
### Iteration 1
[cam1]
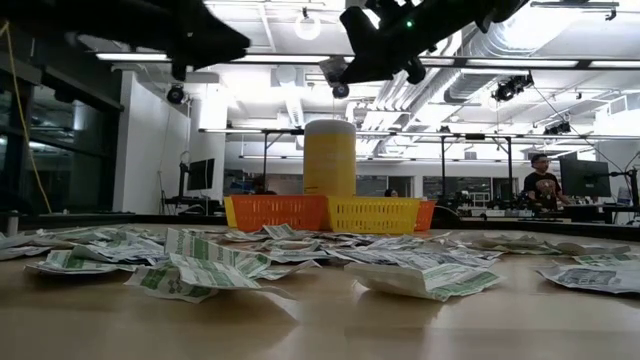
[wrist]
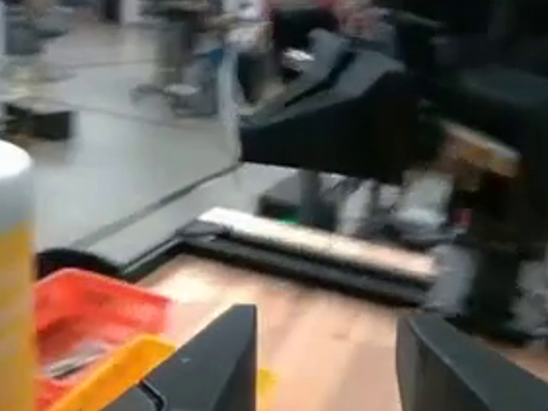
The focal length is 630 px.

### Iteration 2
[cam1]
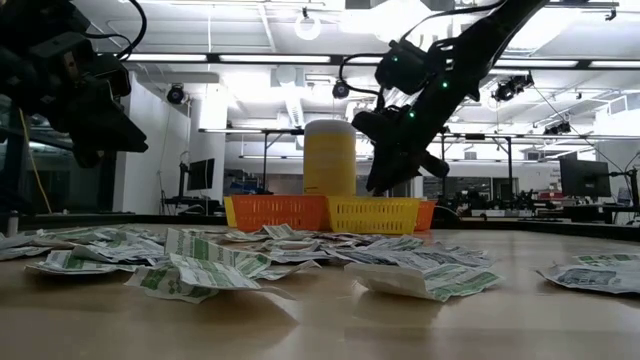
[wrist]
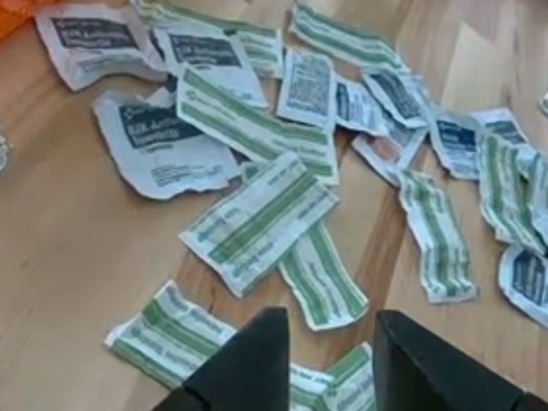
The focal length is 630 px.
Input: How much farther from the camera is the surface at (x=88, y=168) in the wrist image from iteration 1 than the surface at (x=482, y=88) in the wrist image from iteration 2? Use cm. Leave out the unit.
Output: 387.0
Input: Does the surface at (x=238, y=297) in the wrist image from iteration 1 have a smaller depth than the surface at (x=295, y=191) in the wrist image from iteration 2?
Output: no
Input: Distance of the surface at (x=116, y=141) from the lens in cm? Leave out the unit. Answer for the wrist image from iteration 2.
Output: 26.6
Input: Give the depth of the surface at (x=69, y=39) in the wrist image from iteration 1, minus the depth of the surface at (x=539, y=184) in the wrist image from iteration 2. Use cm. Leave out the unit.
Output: 539.6
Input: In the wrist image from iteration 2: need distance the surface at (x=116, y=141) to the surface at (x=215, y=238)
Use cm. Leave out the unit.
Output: 5.9
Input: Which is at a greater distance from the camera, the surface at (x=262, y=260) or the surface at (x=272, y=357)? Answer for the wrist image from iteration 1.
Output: surface at (x=262, y=260)
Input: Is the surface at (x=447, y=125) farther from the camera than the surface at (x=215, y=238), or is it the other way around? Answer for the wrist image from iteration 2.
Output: surface at (x=447, y=125)
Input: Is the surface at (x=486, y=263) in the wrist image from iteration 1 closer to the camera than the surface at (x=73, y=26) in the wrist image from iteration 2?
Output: no
